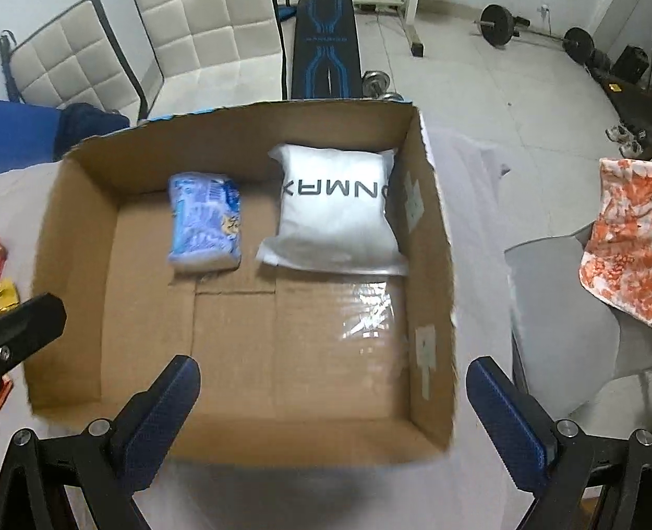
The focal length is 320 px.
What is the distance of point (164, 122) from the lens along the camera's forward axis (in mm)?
225

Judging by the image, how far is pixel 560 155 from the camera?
1.201 metres

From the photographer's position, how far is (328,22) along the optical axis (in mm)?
1218

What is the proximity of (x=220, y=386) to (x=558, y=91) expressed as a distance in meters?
2.200

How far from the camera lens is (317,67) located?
117.3 centimetres

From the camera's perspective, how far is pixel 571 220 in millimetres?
1094

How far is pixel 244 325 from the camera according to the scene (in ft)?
0.952

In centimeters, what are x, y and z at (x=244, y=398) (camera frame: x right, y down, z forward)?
(-7.5, 12.1, 26.8)

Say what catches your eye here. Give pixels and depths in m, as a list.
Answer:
- open cardboard box (74,247): 0.252 m
- white pillow-like bag (335,210): 0.245 m
- blue tissue pack (204,231): 0.276 m

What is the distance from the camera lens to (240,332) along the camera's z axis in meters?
0.288

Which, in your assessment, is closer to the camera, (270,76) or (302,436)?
(302,436)

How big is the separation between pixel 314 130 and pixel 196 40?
818 mm

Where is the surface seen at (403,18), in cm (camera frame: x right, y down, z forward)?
(45.5, -146.8, 145.6)

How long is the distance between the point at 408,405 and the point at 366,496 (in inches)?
3.96

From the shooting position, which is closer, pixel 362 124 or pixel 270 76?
pixel 362 124

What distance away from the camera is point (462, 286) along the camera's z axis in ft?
0.978

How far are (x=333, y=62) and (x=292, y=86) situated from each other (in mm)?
212
